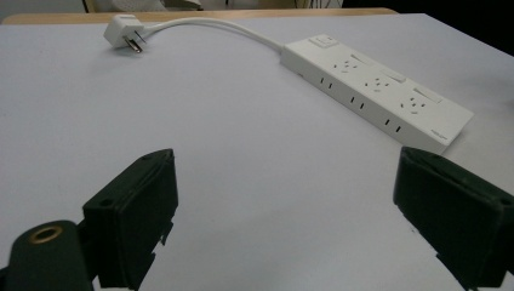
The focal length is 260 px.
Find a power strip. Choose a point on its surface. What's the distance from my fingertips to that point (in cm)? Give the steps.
Where the fingertips would meet: pixel (279, 163), depth: about 11.4 cm
Power strip: pixel (377, 89), depth: about 28.8 cm
Forward = object depth - fingertip depth = 28.8 - 11.4 = 17.4 cm
Right of the fingertips: about 12.3 cm
Down from the fingertips: about -7.0 cm
Total distance = sqrt(forward^2 + right^2 + down^2) = sqrt(17.4^2 + 12.3^2 + (-7.0)^2) = 22.4 cm
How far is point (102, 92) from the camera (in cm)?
26.1
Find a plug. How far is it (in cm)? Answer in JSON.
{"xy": [124, 32], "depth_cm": 30.0}
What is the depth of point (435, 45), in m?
0.479
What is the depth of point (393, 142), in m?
0.265
